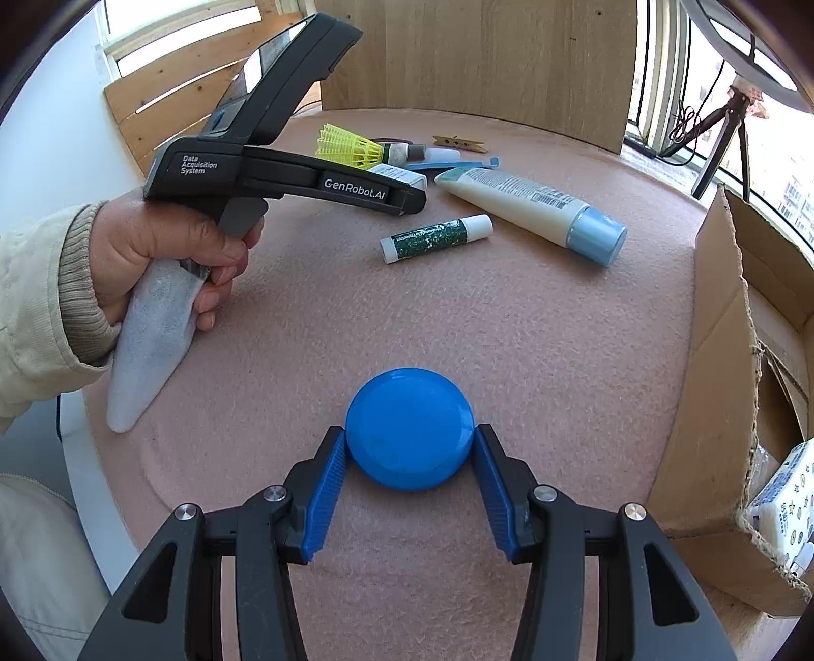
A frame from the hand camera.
[request] What's the camera depth reading for the blue lid at pixel column 408, row 423? Report lengths in cm. Leave out the unit.
[reply] 11.2
[request] the blue lid at pixel column 408, row 423, width
Report lengths in cm. Leave out the unit.
[reply] 4.7
